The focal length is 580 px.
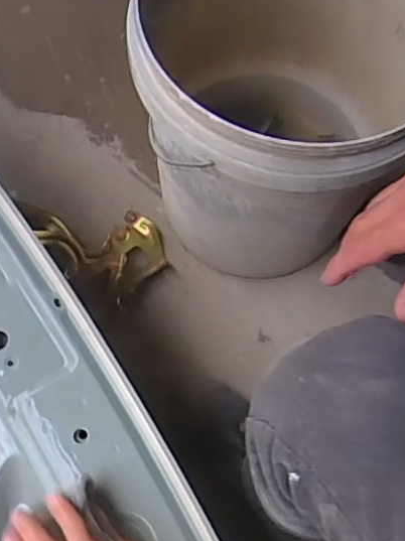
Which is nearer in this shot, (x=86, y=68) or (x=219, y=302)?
(x=219, y=302)

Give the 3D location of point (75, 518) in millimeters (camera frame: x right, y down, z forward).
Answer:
(-106, 206, 466)

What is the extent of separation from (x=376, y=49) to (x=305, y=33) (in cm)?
9.5

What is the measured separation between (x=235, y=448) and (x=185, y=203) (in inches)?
11.68

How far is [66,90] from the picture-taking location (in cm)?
94.8

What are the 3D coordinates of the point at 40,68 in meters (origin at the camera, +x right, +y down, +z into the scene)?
(-0.262, -0.323, 0.951)

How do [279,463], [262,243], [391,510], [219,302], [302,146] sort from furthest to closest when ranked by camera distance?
[219,302] > [262,243] > [302,146] > [279,463] > [391,510]

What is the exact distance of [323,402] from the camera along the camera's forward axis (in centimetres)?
32.0

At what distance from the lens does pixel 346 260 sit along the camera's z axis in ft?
1.23

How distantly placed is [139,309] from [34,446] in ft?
0.97

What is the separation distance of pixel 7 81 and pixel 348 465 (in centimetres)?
85.4

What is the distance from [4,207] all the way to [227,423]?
13.96 inches

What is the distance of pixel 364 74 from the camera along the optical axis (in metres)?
0.71

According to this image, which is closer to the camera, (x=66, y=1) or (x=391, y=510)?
(x=391, y=510)

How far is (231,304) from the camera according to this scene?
2.637 feet

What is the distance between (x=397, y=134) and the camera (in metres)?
0.51

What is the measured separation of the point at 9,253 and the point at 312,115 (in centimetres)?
48.2

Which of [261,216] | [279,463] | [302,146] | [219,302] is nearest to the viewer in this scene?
[279,463]

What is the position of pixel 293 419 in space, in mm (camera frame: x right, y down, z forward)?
(52, 86, 330)

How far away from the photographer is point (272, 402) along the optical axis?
346 mm

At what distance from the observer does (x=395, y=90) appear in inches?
26.78

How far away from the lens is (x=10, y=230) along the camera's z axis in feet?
1.82

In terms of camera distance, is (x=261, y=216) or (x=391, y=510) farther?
(x=261, y=216)
